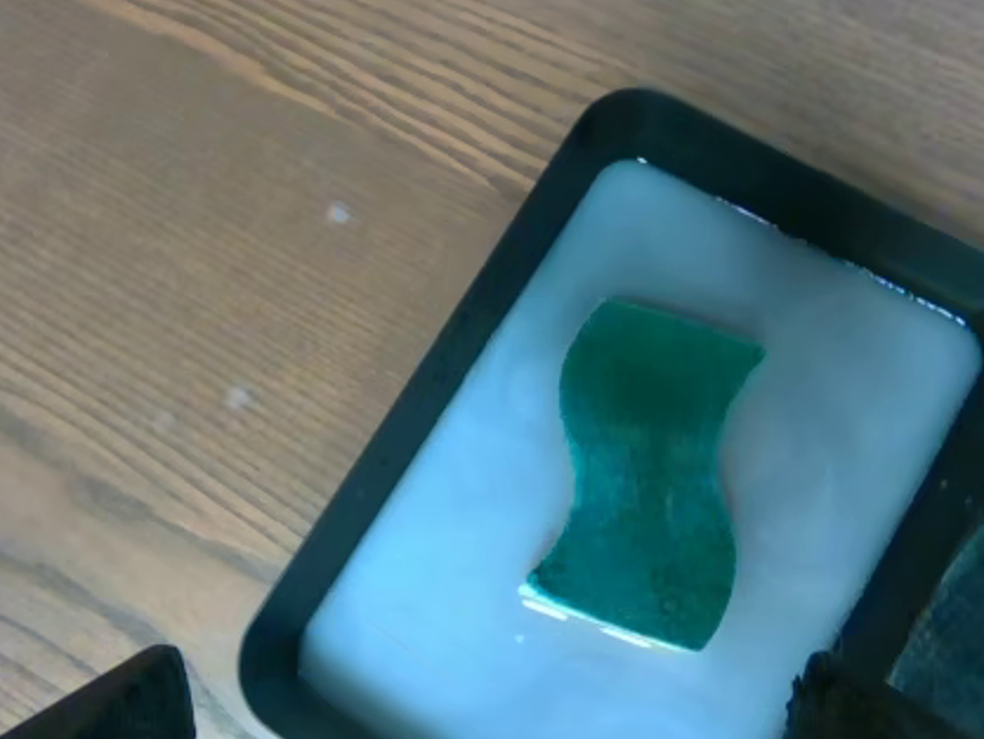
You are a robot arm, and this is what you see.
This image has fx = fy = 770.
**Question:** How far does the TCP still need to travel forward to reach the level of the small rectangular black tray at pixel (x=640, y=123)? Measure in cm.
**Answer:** 24.6 centimetres

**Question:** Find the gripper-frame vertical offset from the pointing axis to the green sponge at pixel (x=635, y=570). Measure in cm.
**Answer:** 9.0 centimetres down

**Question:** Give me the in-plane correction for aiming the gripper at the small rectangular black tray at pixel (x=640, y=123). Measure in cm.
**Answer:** 5.7 centimetres to the right and 4.4 centimetres up

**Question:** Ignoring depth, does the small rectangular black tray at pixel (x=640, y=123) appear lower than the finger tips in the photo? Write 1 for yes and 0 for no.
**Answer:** 0

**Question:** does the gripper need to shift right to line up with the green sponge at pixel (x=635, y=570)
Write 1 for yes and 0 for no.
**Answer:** 1

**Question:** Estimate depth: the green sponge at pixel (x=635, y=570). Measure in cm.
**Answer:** 26.2 centimetres

